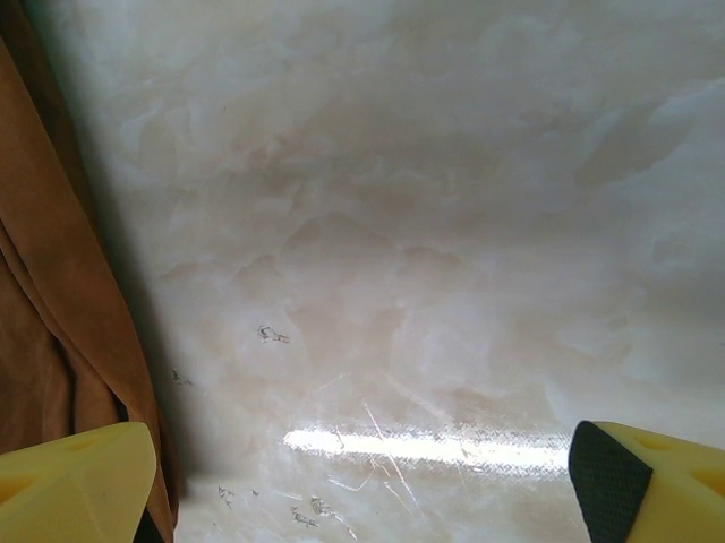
Question: How far back from point (517, 216) is point (75, 268) along the optical axis in inches? Tell me briefly.
Answer: 1.9in farther.

Question: distance camera the pants at (47, 294)
(Unit: inches) Tell me briefly.
Answer: 7.1in from the camera.

Question: Give the 3D distance separating the pants at (47, 294) and point (472, 78). (Unit: inches) Tell me briefly.
Answer: Somewhere around 7.1in.

Question: Checking: how far is point (632, 244) from my camera right now in inches? Answer in a sentence.
Answer: I'd say 4.9in.

Question: In this picture, how far from the camera is point (17, 92) in inches? Tell me briefly.
Answer: 7.1in.

Question: From the camera, how far is point (472, 78) in inches? Answer in a sentence.
Answer: It's about 5.3in away.

Question: Depth to point (668, 84), please. (Unit: inches) Tell me briefly.
Answer: Roughly 4.6in.

Question: What distance separates point (506, 106) from the camera in inches? Tell me briefly.
Answer: Approximately 5.2in.

